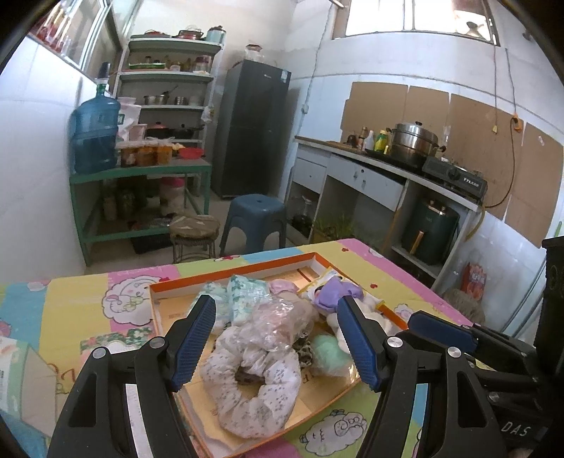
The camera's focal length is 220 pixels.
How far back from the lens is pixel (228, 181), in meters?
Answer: Maybe 2.178 meters.
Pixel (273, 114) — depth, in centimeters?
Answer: It's roughly 201.2 centimeters from the lens.
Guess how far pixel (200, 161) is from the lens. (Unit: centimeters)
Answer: Approximately 117.9 centimeters.
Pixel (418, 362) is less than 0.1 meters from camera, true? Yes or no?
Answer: Yes.
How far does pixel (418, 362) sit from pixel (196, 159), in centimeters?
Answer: roughly 141.1 centimeters
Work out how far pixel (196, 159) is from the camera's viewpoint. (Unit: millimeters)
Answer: The camera is 1229 millimeters from pixel (196, 159).
